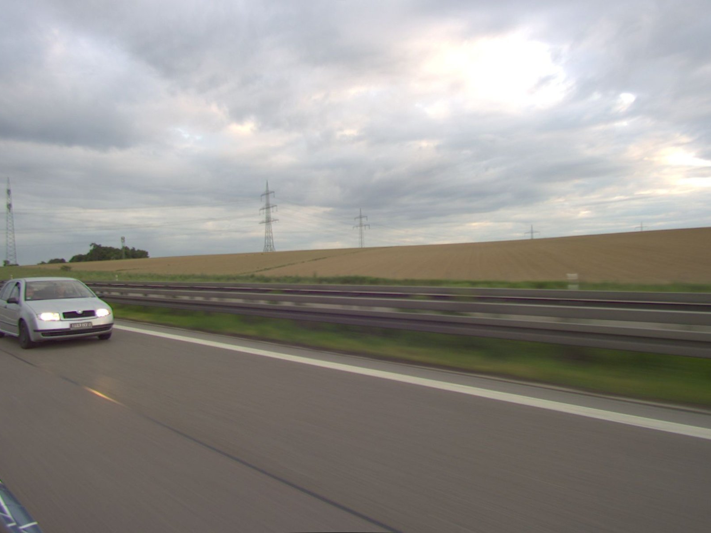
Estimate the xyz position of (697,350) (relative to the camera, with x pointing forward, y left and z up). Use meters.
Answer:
(5.47, -4.12, -0.99)

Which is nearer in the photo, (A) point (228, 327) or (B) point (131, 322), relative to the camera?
(A) point (228, 327)

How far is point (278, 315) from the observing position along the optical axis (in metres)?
10.4

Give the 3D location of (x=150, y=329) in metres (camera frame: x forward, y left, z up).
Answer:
(11.72, 5.50, -1.65)

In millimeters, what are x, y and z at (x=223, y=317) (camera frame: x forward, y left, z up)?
(12484, 3757, -1408)

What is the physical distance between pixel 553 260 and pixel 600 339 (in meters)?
60.4

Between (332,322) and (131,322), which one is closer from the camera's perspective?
(332,322)

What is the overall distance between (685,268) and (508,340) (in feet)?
147

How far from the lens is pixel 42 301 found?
11.5 metres

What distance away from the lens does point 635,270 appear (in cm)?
4389

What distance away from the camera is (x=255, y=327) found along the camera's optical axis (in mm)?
10686

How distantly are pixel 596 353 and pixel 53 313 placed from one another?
12534mm

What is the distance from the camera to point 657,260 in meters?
50.6

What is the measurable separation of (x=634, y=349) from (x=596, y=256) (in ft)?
204

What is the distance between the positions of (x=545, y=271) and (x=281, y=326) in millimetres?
44593

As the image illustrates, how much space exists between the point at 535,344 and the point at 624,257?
57754 mm

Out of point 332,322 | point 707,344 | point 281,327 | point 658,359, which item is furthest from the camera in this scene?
point 281,327

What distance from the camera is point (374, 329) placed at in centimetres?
946

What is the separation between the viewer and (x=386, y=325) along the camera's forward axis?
27.8 feet

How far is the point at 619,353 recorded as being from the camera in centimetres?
623

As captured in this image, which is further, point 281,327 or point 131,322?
point 131,322

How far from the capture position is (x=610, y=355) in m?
6.37

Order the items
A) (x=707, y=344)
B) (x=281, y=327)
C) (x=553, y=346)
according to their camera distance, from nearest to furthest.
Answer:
1. (x=707, y=344)
2. (x=553, y=346)
3. (x=281, y=327)
